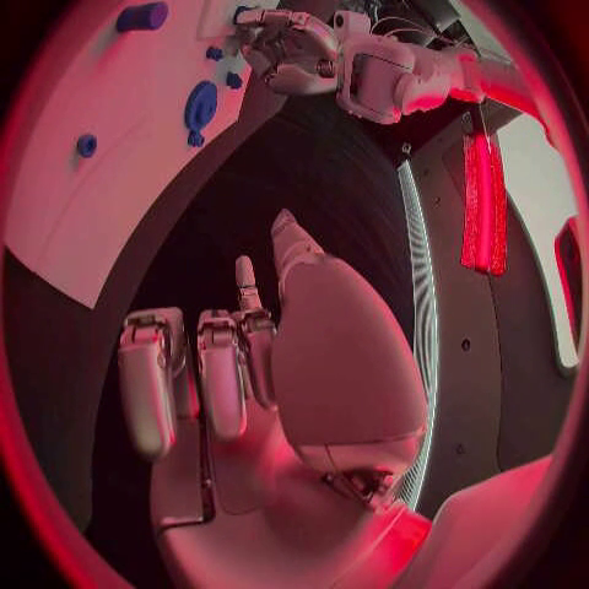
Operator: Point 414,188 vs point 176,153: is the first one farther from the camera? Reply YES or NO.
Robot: YES.
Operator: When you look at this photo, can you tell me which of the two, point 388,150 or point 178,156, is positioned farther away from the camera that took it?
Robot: Point 388,150.
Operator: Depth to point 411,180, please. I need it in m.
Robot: About 1.74 metres.
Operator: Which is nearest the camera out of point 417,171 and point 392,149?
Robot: Point 417,171.
